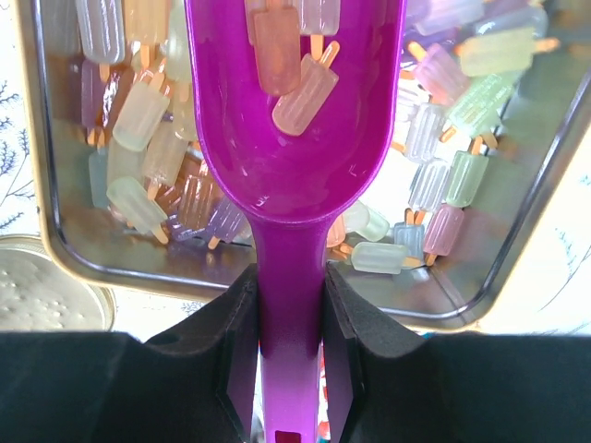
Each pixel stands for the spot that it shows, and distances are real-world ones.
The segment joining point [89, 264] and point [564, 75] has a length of twenty centimetres.
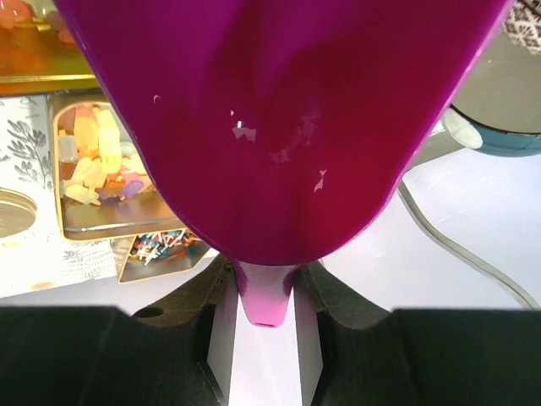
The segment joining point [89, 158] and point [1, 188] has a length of ten centimetres.
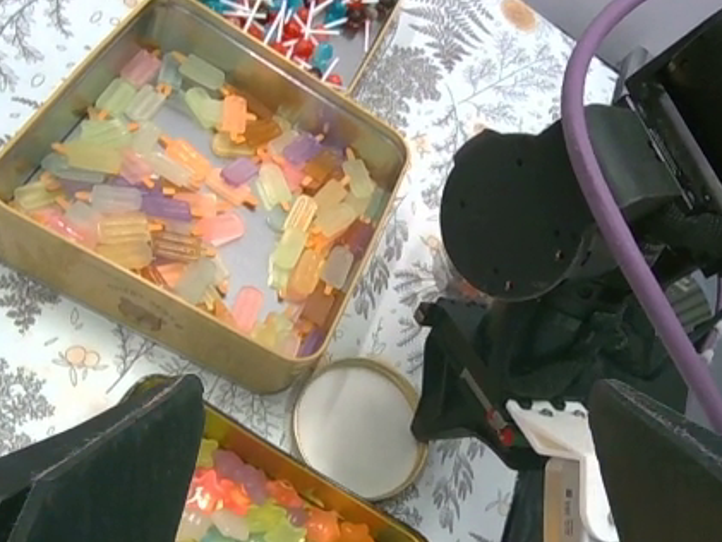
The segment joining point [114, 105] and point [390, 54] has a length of twenty-three centimetres.
